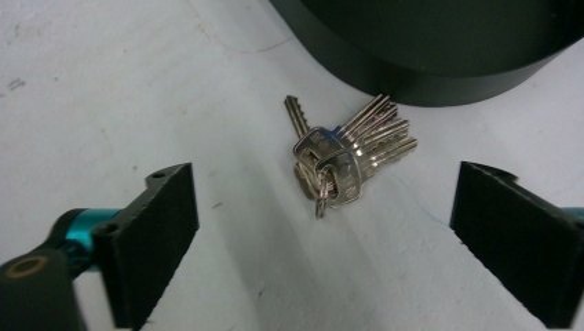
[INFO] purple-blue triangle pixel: no purple-blue triangle visible
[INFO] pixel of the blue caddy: not in view
